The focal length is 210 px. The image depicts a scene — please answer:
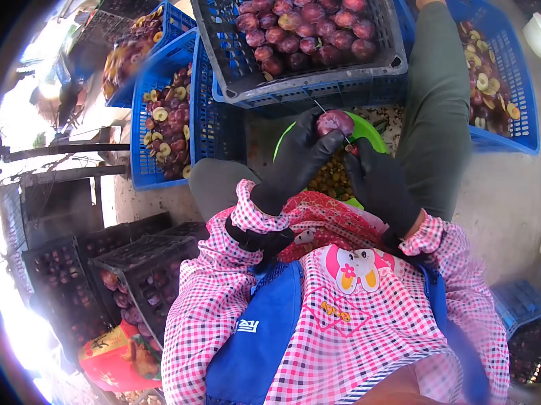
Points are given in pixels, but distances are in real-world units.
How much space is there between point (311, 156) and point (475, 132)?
1.615 ft

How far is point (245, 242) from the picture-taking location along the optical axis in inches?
12.33

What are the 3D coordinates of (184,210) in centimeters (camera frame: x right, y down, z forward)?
(-43.7, 3.9, 99.1)

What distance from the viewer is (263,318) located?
0.662 feet

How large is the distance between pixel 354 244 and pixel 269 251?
15.0cm

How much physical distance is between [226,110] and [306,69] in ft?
1.29

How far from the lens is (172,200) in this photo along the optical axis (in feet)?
3.31

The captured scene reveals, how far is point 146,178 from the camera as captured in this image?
72.3 centimetres

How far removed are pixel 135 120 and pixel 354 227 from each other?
860 mm

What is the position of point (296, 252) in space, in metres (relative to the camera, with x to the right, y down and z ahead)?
(0.049, 0.095, 0.387)

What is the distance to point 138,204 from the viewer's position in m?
1.15

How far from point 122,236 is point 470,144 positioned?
1.18 m

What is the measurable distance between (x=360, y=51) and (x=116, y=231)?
110.2 cm

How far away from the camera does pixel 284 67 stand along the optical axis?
1.482ft

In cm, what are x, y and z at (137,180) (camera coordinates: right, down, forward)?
(-52.7, -8.8, 68.9)

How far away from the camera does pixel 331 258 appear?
271mm

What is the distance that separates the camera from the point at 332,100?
542mm

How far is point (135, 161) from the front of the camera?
0.68 m
